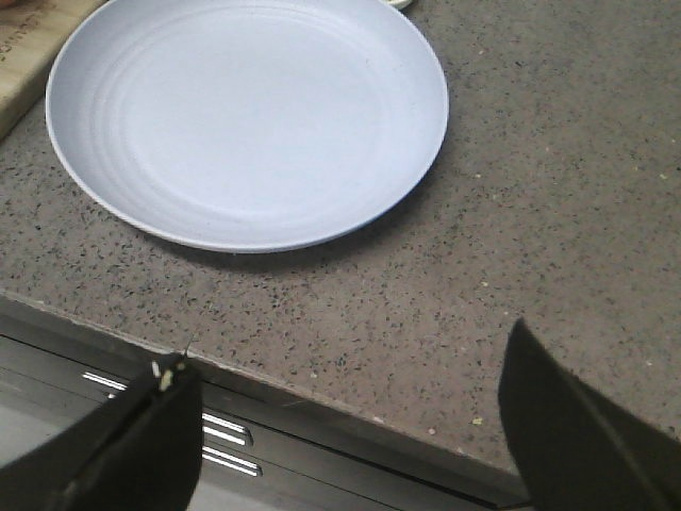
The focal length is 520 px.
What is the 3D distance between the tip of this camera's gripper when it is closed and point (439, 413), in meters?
0.146

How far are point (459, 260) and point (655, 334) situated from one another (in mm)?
107

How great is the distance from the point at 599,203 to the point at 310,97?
19.0 cm

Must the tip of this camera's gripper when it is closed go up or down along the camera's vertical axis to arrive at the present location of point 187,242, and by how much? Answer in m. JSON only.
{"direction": "up", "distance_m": 0.032}

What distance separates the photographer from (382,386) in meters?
0.250

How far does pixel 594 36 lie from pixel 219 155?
0.298 meters

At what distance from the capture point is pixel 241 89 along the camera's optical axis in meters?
0.338

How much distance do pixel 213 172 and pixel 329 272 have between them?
91 mm

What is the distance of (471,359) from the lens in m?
0.261

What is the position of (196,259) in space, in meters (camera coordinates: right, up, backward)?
(-0.075, -0.009, -0.279)

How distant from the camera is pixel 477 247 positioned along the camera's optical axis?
295mm

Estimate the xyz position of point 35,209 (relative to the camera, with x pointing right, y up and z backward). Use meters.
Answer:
(-0.164, 0.019, -0.288)

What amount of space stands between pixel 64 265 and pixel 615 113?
35.5 centimetres

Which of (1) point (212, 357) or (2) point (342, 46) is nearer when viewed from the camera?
(1) point (212, 357)

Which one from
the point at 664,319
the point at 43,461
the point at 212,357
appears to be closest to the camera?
the point at 43,461

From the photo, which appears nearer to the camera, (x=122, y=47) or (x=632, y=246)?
(x=632, y=246)

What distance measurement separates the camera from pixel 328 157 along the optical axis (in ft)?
1.032

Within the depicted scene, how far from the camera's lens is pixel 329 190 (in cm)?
30.2

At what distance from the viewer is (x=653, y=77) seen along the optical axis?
0.382m

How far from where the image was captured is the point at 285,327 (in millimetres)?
262

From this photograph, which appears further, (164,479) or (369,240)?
(369,240)

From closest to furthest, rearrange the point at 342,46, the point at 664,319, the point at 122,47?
the point at 664,319
the point at 122,47
the point at 342,46

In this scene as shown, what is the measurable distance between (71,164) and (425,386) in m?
0.210

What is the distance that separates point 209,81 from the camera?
0.341 meters

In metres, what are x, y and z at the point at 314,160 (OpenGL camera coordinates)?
(-0.014, 0.050, -0.313)

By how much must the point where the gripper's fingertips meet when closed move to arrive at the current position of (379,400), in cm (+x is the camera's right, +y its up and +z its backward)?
(1.7, -4.2, -13.1)

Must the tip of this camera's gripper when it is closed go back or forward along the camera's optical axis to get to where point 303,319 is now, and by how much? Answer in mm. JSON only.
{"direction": "forward", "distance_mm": 148}
